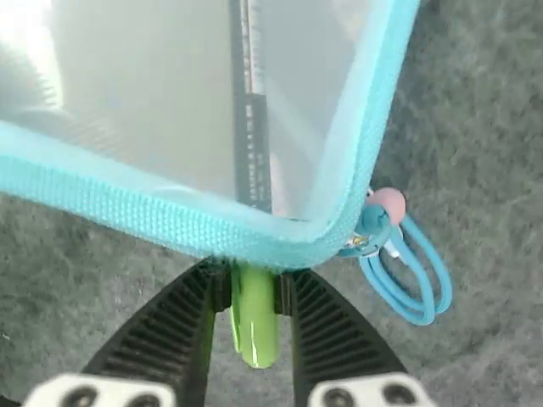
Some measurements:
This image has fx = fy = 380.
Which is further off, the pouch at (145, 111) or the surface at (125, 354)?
pouch at (145, 111)
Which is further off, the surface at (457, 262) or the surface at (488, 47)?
surface at (457, 262)
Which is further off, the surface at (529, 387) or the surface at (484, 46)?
surface at (529, 387)
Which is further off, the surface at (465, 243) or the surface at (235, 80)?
surface at (465, 243)
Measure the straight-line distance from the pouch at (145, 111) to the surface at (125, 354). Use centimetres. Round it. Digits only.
11
